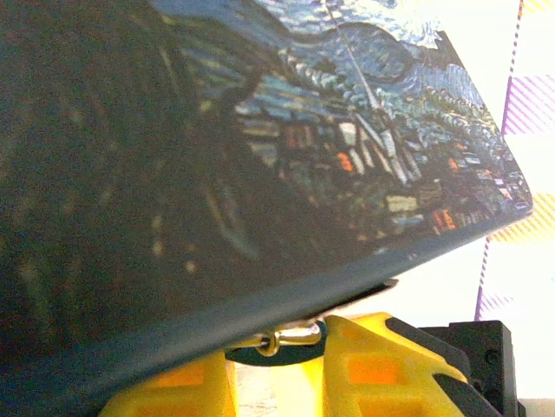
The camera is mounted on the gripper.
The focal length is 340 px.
Tell me how far into the scene the surface at (551, 276) sits, measured from the camera. Report lengths in mm. Just the number. 517
Can you tell how far the surface at (456, 382) is from the camera (mm)? Just the number. 61
Which of the surface at (539, 279) and the surface at (477, 71) is at the greater distance from the camera? surface at (539, 279)
Please tell me the depth of the surface at (219, 383) as seen from the camera. Report lengths in mm. Just the number. 61
Could you estimate how far the surface at (536, 90) is from the camera (mm)? Just the number. 508
depth from camera for the surface at (538, 56)
Report lengths in mm. Just the number. 502
